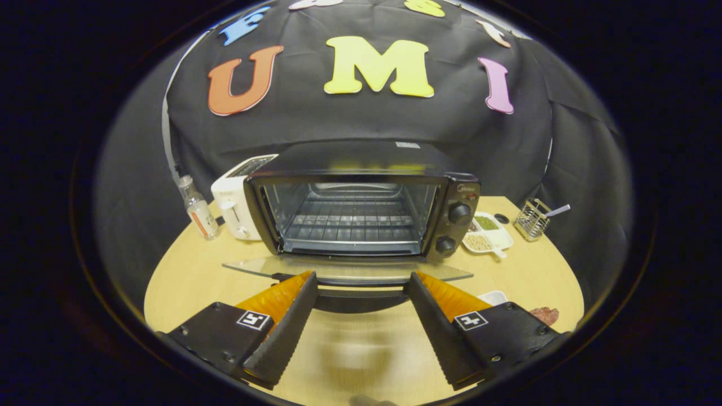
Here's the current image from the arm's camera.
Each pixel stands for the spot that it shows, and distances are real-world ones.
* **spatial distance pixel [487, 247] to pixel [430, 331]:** 13.9 inches
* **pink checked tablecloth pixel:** not in this picture
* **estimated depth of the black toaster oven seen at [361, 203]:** 17.2 inches
